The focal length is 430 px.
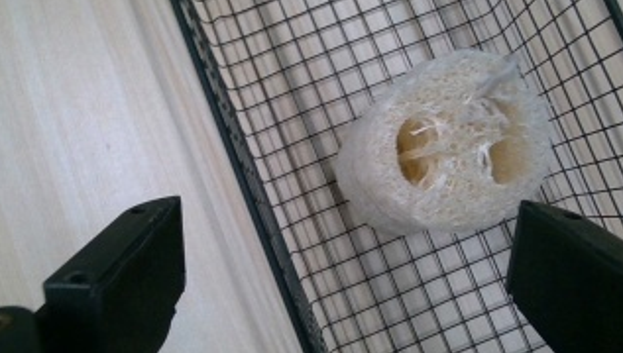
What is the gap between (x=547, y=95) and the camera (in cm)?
22.9

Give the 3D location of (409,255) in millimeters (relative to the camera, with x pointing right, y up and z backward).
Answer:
(51, -41, -220)

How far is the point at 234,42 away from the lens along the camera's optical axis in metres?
0.23

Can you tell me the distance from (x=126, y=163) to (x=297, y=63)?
0.345 feet

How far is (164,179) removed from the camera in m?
0.22

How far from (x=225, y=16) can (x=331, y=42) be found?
5.9cm

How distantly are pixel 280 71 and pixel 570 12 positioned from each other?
0.16 m

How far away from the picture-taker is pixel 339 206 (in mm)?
222

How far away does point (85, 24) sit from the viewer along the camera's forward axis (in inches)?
9.11

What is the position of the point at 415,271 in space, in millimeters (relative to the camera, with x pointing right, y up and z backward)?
(53, -49, -219)

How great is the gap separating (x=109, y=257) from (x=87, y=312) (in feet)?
0.03

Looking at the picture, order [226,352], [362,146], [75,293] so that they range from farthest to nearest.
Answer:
[226,352], [362,146], [75,293]

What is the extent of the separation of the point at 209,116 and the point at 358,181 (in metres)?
0.10

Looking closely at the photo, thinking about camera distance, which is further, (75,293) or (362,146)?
(362,146)

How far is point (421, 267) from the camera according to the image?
22.0cm

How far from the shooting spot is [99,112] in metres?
0.23

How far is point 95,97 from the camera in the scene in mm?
227

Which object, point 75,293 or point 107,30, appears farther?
point 107,30

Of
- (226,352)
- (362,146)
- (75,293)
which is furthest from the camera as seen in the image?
(226,352)

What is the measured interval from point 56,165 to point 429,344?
0.710 ft

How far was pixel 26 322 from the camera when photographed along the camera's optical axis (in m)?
0.06

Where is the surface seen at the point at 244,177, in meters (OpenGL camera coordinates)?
(-0.023, 0.000, -0.144)
